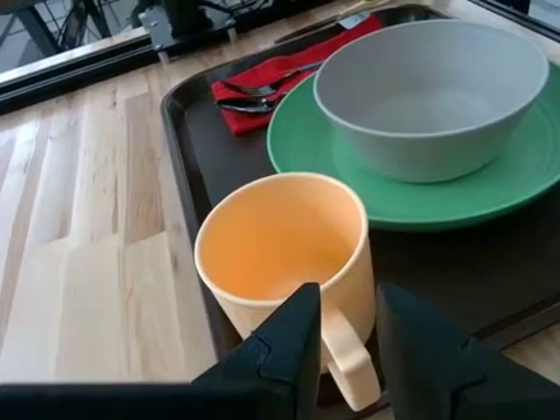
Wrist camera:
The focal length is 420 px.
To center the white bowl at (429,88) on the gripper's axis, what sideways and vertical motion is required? right: 95 mm / up: 51 mm
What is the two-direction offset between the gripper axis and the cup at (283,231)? left: 31 mm / down: 29 mm
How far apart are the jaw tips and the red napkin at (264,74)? 448 mm
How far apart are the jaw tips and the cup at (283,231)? 146 mm
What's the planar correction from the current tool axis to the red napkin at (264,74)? left: 75 mm / up: 66 mm
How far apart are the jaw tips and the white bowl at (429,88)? 336 mm
